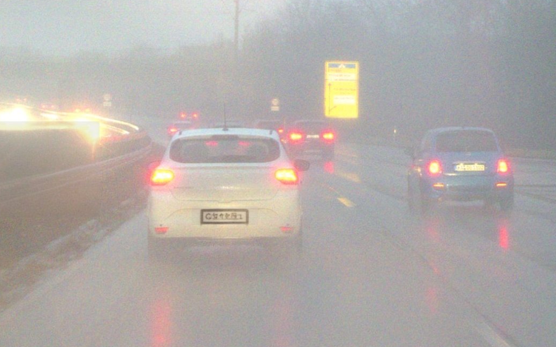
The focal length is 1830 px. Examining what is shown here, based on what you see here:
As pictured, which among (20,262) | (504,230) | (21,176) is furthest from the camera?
(504,230)

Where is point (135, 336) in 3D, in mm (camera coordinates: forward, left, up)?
(18898, 1471, -1661)

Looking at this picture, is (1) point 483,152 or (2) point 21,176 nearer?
(2) point 21,176

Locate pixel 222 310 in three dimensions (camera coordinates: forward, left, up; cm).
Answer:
(1902, 58, -141)

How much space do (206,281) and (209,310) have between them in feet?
0.99

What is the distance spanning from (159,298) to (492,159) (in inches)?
503

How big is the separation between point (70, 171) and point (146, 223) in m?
14.5

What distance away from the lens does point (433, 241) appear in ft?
101

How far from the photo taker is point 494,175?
30.7 m

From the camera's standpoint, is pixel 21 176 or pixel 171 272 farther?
pixel 21 176

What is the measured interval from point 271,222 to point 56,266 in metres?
2.28

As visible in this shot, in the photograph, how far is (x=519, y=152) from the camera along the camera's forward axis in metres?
30.7

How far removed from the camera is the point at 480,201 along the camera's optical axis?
30766 mm

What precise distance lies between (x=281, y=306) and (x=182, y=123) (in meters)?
2.15

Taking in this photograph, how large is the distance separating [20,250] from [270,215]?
11.6 feet

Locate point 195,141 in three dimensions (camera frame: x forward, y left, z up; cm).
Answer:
(1923, 87, 33)

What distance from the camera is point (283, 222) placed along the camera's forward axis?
62.7 ft

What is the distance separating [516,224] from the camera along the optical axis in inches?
1206

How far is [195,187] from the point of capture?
19121 millimetres

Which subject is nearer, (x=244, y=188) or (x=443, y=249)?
(x=244, y=188)

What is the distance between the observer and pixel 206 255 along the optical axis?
19.1m

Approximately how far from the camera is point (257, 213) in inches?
753

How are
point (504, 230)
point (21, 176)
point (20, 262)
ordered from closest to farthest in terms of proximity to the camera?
point (20, 262), point (21, 176), point (504, 230)
